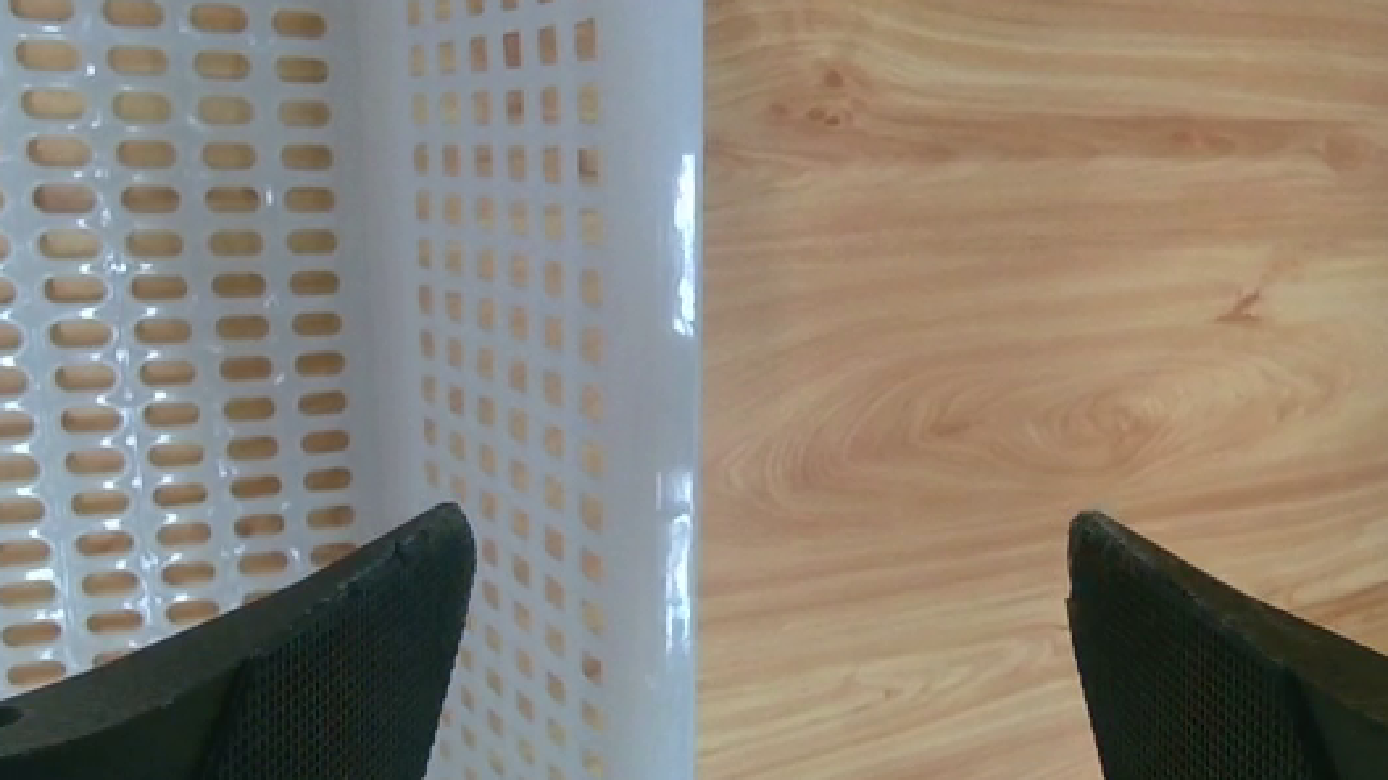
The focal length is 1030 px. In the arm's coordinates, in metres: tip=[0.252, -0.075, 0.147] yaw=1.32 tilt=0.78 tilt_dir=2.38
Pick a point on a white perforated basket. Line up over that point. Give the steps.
White perforated basket: pixel (309, 56)
Spot straight below the gripper: (540, 377)
Gap right in the picture: about -0.051 m
Gap up in the picture: about 0.079 m
Picture right, in the arm's axes = (cos(yaw), sin(yaw)) = (cos(1.32), sin(1.32)) = (0.248, 0.969)
Picture up, in the arm's axes = (-sin(yaw), cos(yaw)) = (-0.969, 0.248)
Move = gap right * picture right + gap up * picture up = -0.051 * (0.248, 0.969) + 0.079 * (-0.969, 0.248) = (-0.089, -0.030) m
New position = tip + move = (0.252, -0.075) + (-0.089, -0.030) = (0.163, -0.105) m
Length of the move = sqrt((-0.089)^2 + (-0.030)^2) = 0.094 m
Lined up before moving (within 0.02 m)? 0.094 >= 0.02, so no
